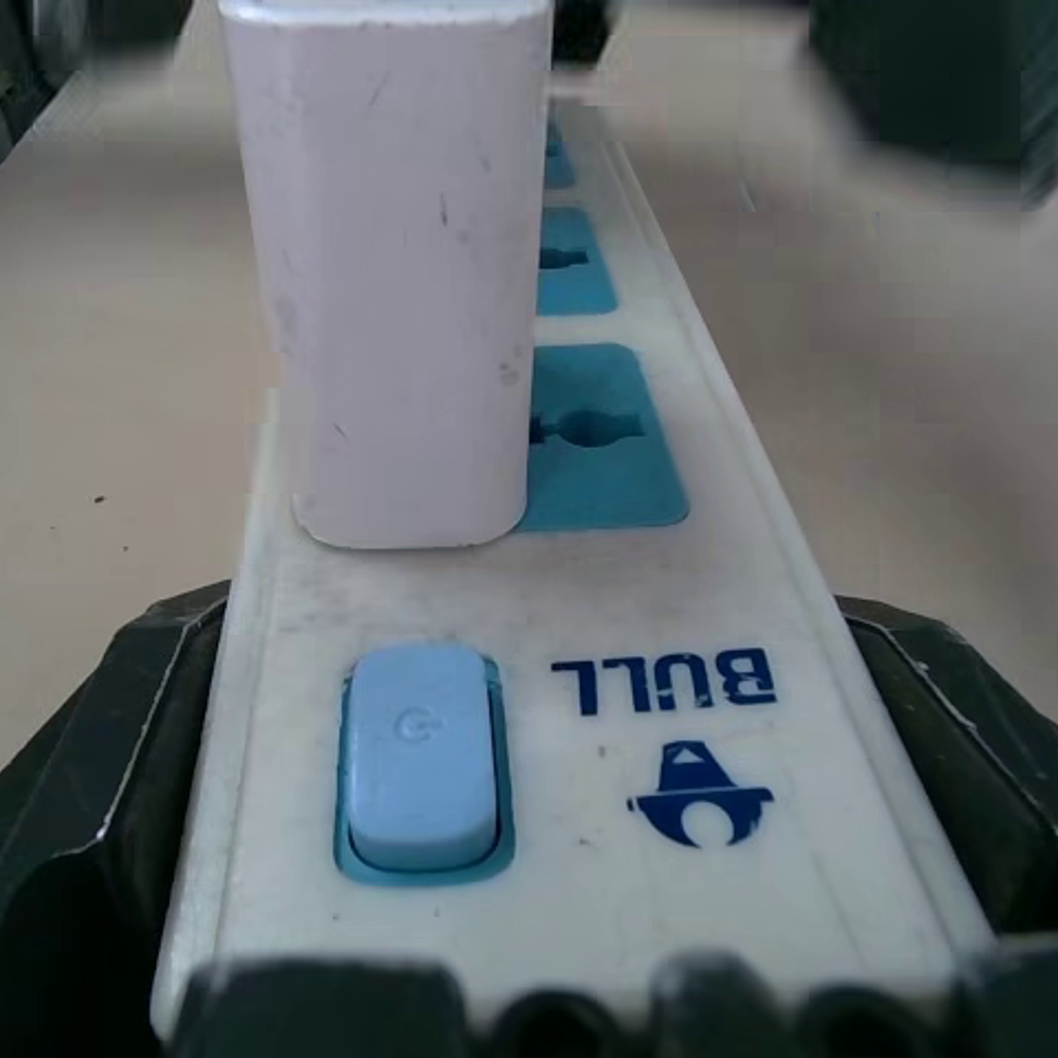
Tip to tip, the switch at pixel [417, 757] measures about 0.017 metres.
The breadth of the switch at pixel [417, 757] is about 0.011 metres.
The charger at pixel [393, 265] has a depth from the camera of 0.067 metres.
